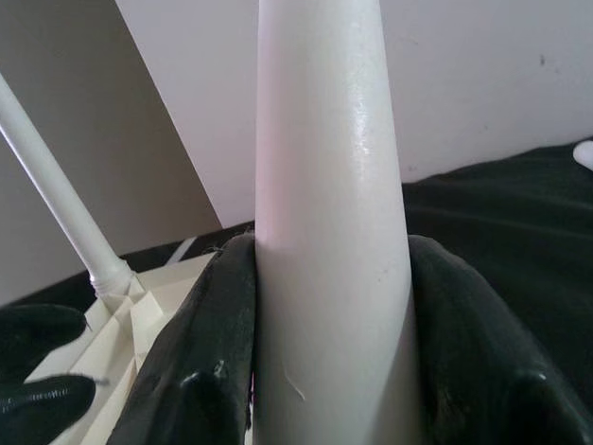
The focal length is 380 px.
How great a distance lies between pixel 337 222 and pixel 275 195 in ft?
0.047

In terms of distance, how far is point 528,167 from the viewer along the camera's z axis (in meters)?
0.459

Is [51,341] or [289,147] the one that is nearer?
[289,147]

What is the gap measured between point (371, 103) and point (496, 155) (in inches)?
19.09

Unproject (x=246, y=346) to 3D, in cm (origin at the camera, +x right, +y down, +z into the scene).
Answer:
(-0.9, 2.1, 6.7)

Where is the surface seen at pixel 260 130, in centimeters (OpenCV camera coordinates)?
(-0.8, -2.0, 8.4)

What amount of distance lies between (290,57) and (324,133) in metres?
0.019

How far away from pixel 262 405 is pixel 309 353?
0.58 inches

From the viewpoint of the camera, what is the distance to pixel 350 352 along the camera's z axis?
68 mm

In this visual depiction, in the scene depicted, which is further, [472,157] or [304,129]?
[472,157]

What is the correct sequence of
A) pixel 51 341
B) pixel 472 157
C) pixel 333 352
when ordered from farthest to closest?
pixel 472 157 → pixel 51 341 → pixel 333 352

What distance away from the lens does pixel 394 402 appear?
0.220 ft

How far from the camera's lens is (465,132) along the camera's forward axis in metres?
0.494

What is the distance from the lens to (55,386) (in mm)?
137

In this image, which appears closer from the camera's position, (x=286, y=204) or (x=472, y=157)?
(x=286, y=204)

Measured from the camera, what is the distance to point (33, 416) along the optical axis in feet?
0.432

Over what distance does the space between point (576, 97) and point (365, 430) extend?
528 millimetres

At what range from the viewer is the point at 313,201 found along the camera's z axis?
0.241ft

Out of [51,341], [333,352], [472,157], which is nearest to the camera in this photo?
[333,352]

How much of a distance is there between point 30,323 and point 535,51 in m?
0.540

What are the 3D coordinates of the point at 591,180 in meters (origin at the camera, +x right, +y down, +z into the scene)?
(0.299, -0.043, 0.387)

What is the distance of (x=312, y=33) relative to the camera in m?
0.078

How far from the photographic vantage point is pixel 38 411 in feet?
0.435
